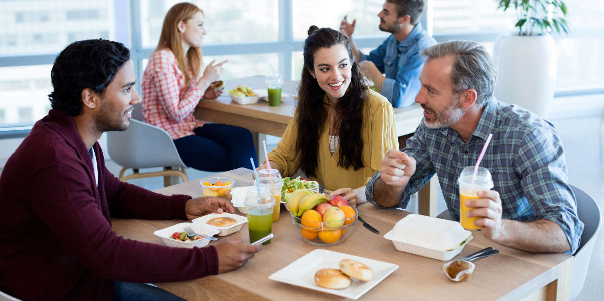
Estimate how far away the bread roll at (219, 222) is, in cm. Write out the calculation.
Endpoints: (206, 222), (236, 221)
Actual size ~ 8.3 cm
Size in pixels = sqrt((236 - 206)**2 + (222 - 221)**2) = 30 px
Focal length ~ 590 px
Depth = focal length * actual size / size in pixels = 590 * 8.3 / 30 = 163.2 cm
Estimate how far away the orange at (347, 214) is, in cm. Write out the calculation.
Endpoints: (346, 205), (351, 223)
Actual size ~ 5.0 cm
Size in pixels = sqrt((351 - 346)**2 + (223 - 205)**2) = 19 px
Depth = focal length * actual size / size in pixels = 590 * 5.0 / 19 = 155.3 cm
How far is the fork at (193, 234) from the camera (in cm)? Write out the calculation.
Endpoints: (184, 227), (215, 240)
Actual size ~ 9.1 cm
Size in pixels = sqrt((215 - 184)**2 + (240 - 227)**2) = 34 px
Depth = focal length * actual size / size in pixels = 590 * 9.1 / 34 = 157.9 cm
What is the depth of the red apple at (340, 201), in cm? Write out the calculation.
Endpoints: (330, 203), (347, 200)
Actual size ~ 4.8 cm
Size in pixels = sqrt((347 - 330)**2 + (203 - 200)**2) = 17 px
Depth = focal length * actual size / size in pixels = 590 * 4.8 / 17 = 166.6 cm
